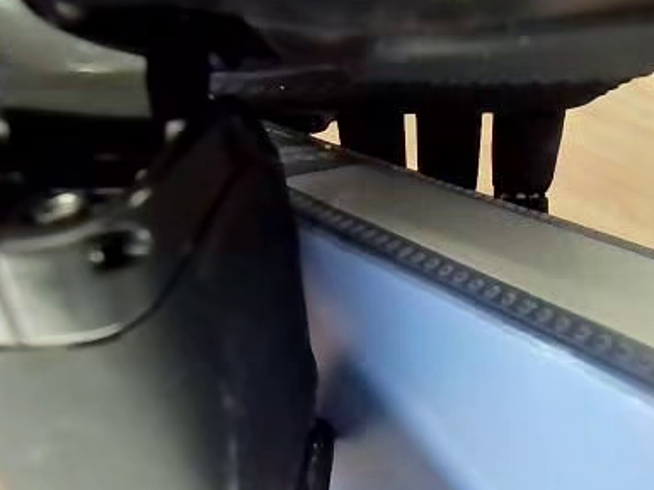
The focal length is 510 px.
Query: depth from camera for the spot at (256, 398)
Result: ~65 mm
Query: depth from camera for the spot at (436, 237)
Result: ~67 mm
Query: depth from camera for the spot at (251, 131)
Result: ~63 mm
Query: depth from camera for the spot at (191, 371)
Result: ~57 mm
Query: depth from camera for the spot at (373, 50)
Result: ~57 mm
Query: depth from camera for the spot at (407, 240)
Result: ~68 mm
